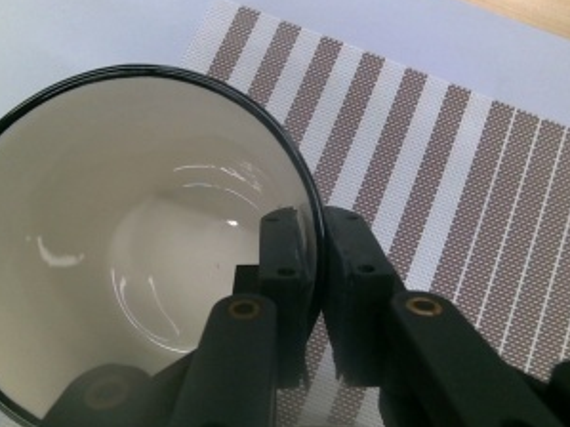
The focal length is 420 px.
<question>Could you figure out which of the spot at (380, 155) and the spot at (281, 302) is farther away? Answer in a sentence.</question>
<answer>The spot at (380, 155) is further.</answer>
<question>How far into the scene is the spot at (422, 223), counting from the camera? Answer in a sentence.</question>
<answer>It's 193 millimeters away.</answer>
<question>Say whether the spot at (166, 109) sits closer to the lens than the spot at (399, 16) does. (yes/no)</question>
<answer>Yes.</answer>
<question>From this vantage point, how far off is the spot at (172, 50)? Answer in a sentence.</question>
<answer>I'd say 207 millimeters.</answer>
<question>How far off is the spot at (103, 88) from the spot at (172, 50)? Answer in a sentence.</question>
<answer>That's roughly 136 millimeters.</answer>
<question>The spot at (103, 88) — depth? Tell me briefly.</question>
<answer>Approximately 85 millimeters.</answer>
<question>Straight-line distance, the spot at (380, 155) to the spot at (399, 16)? Tell me briefly.</question>
<answer>77 millimeters</answer>
